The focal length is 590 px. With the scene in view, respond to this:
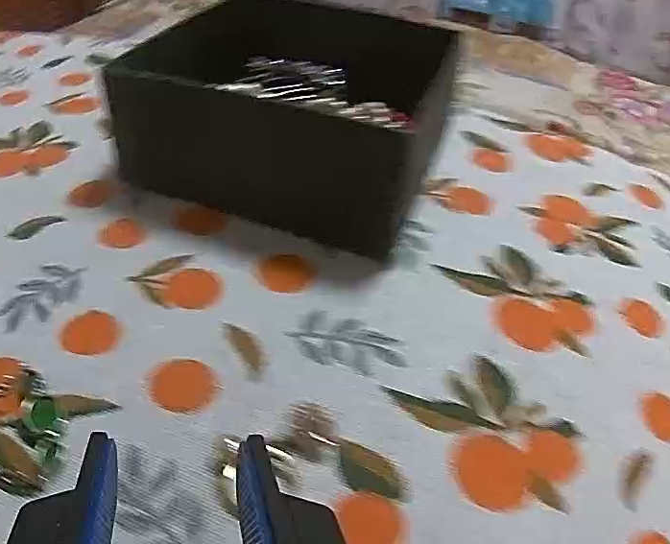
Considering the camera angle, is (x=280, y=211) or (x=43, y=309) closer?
(x=43, y=309)

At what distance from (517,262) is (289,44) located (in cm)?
17.1

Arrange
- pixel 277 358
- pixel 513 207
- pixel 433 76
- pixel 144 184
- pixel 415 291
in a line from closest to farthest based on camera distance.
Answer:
1. pixel 277 358
2. pixel 415 291
3. pixel 144 184
4. pixel 513 207
5. pixel 433 76

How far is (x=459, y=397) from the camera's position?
0.611ft

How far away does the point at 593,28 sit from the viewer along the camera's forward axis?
181.7 centimetres

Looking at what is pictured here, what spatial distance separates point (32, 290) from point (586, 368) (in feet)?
0.678

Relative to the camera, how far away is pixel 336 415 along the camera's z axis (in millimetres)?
176

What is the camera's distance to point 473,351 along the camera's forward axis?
20.1 cm

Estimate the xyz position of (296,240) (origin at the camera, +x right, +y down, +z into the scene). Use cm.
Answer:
(-1.5, -1.2, 23.4)

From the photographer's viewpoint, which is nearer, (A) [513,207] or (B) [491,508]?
(B) [491,508]

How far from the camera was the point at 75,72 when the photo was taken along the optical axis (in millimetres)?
344

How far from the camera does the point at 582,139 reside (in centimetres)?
101.5

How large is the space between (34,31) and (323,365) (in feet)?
4.237

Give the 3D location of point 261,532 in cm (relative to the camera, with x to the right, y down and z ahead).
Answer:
(-1.1, 4.3, 9.2)

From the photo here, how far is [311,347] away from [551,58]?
1.313 m

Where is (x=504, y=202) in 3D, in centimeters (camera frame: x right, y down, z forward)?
(8.1, -3.2, 27.1)

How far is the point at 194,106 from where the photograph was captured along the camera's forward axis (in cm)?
21.1

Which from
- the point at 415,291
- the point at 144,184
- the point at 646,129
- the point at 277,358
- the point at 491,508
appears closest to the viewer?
the point at 491,508

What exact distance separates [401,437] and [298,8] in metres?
0.232

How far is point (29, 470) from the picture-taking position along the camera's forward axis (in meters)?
0.145

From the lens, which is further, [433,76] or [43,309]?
[433,76]

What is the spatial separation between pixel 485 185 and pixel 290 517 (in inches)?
8.61

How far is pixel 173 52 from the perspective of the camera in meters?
0.260
